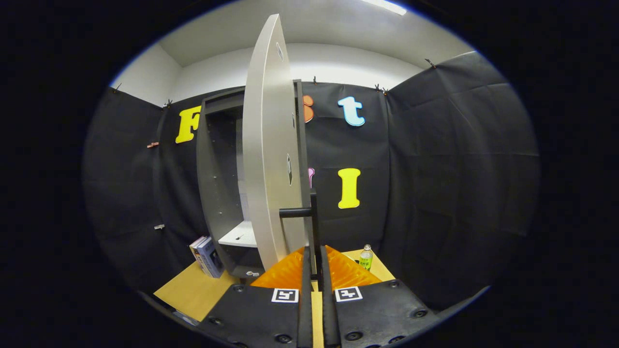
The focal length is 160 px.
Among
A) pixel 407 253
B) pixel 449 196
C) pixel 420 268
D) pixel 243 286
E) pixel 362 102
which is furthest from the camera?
pixel 362 102

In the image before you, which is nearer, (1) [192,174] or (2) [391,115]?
(1) [192,174]

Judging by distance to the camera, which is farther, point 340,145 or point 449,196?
point 340,145

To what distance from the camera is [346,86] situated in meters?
0.992

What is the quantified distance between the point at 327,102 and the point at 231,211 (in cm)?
97.6

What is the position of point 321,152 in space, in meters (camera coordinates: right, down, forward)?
(0.051, -0.209, 1.001)

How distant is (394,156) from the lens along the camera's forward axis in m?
1.033

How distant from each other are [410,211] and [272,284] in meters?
1.060

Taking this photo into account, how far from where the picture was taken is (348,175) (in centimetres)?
103.4

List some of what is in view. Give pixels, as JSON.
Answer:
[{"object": "upright door handle", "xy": [314, 226]}]

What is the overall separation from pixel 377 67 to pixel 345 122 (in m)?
0.802

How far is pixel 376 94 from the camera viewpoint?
1.021 metres

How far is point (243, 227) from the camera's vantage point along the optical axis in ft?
2.081

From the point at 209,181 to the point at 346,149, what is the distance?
83.6 centimetres

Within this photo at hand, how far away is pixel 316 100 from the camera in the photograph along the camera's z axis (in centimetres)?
97.2

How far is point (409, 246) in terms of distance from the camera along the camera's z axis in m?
0.848

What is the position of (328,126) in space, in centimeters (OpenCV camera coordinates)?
(10.1, -40.7, 99.4)

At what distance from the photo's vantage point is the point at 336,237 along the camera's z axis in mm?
1062
